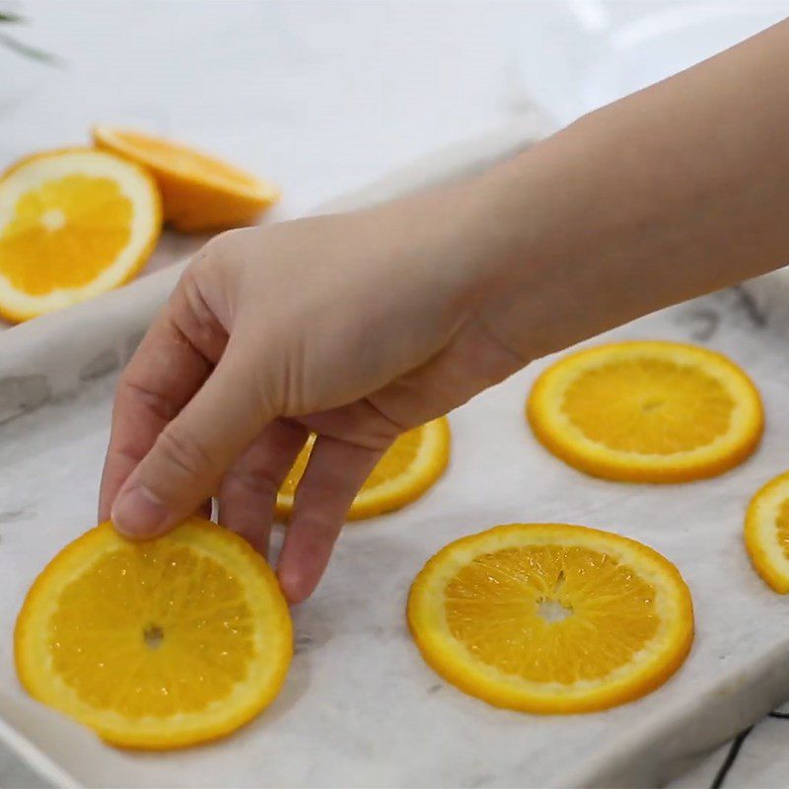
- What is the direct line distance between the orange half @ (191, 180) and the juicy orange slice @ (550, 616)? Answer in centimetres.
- 24 cm
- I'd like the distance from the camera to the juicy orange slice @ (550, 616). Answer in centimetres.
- 54 cm
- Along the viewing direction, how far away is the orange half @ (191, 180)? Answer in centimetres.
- 72 cm
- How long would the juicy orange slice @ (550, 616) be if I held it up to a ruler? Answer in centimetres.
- 7 cm
